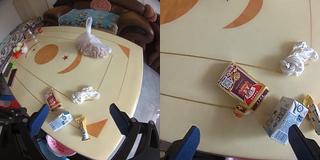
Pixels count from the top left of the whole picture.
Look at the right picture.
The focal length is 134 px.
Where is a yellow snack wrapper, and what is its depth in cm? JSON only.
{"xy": [314, 115], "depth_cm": 28.1}
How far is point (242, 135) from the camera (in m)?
0.289
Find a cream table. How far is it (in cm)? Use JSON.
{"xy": [169, 66], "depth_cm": 27.2}
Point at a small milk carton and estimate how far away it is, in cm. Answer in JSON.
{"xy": [285, 120], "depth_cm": 22.7}
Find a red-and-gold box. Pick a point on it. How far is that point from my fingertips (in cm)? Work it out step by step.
Where the fingertips would meet: at (244, 127), depth: about 13.1 cm
Red-and-gold box: at (243, 88), depth: about 26.5 cm
Forward = object depth - fingertip depth = 26.5 - 13.1 = 13.4 cm
Right of the fingertips: about -0.4 cm
Down from the fingertips: about -4.4 cm
Distance = sqrt(forward^2 + right^2 + down^2) = sqrt(13.4^2 + (-0.4)^2 + (-4.4)^2) = 14.1 cm
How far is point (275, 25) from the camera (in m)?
0.295
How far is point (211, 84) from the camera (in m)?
0.282
